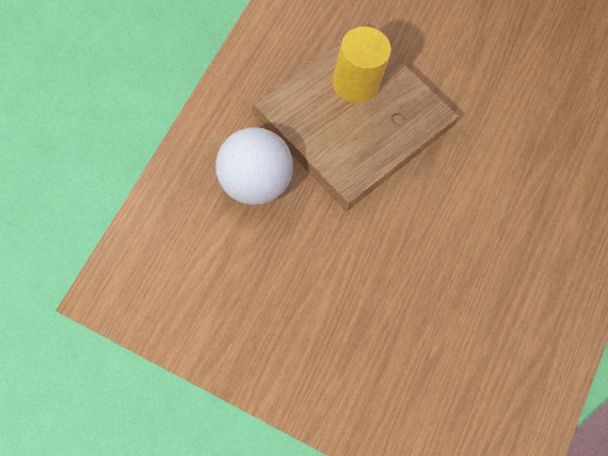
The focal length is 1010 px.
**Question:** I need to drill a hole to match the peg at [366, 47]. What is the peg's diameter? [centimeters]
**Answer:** Approx. 4.3 centimeters.

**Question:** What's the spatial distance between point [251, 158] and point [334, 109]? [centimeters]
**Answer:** Approx. 11.9 centimeters.

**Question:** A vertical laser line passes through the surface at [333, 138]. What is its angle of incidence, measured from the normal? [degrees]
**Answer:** Approx. 0°.

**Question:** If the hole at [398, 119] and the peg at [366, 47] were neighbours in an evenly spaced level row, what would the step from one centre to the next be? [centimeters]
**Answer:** Approx. 5.2 centimeters.

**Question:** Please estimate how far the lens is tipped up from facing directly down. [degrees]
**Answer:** Approx. 23°.

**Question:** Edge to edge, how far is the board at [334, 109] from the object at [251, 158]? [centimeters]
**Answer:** Approx. 1.5 centimeters.

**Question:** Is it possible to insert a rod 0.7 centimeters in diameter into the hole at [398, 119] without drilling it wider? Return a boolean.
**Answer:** True

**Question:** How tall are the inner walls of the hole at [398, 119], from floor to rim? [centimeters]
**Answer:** Approx. 0.4 centimeters.

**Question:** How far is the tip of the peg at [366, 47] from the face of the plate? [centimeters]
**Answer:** Approx. 6.0 centimeters.

